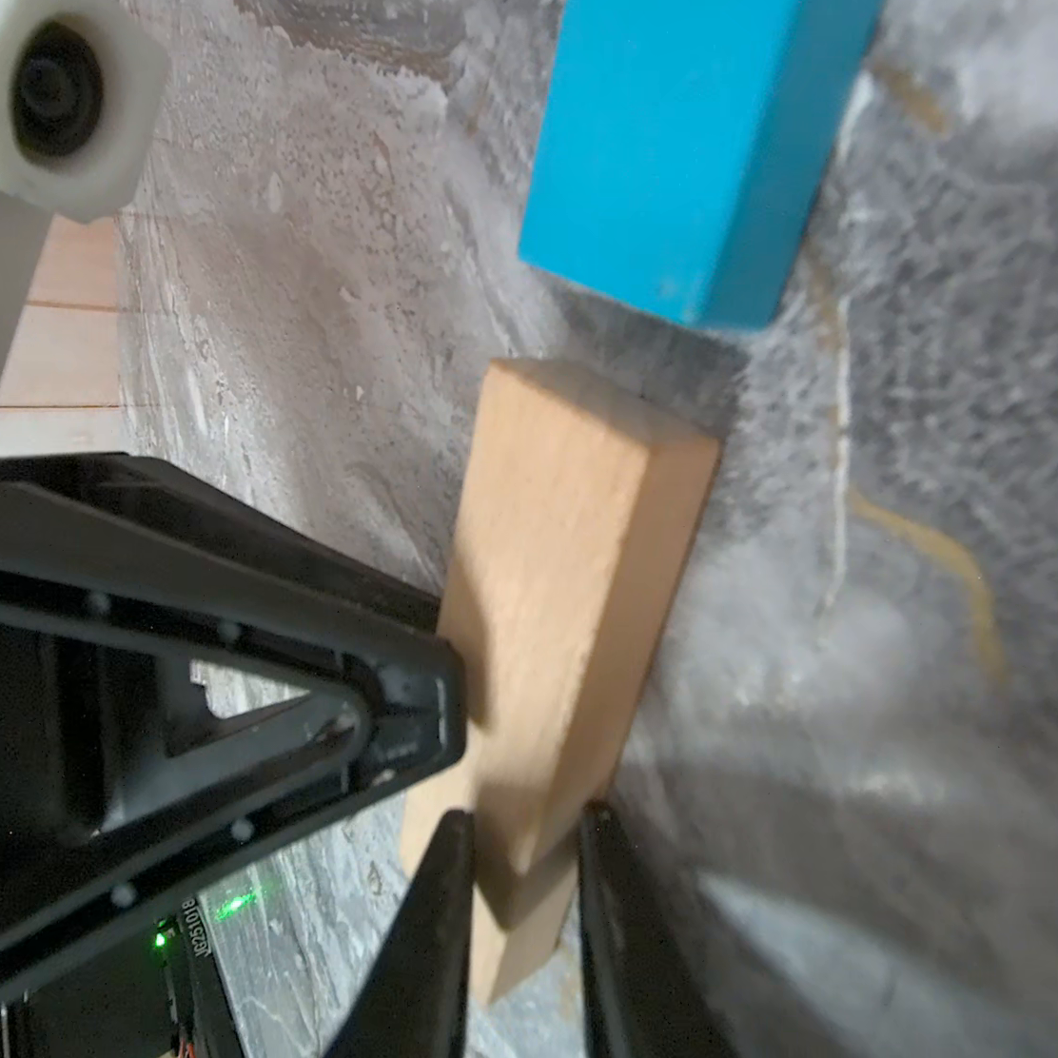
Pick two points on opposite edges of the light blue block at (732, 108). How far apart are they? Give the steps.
Real span: about 2.9 cm
Edge pixels: (554, 72), (835, 129)
Span in pixels = sqrt((835 - 554)^2 + (129 - 72)^2) = 287 px
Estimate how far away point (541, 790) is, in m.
0.08
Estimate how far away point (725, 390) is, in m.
0.07
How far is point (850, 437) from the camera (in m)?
0.06
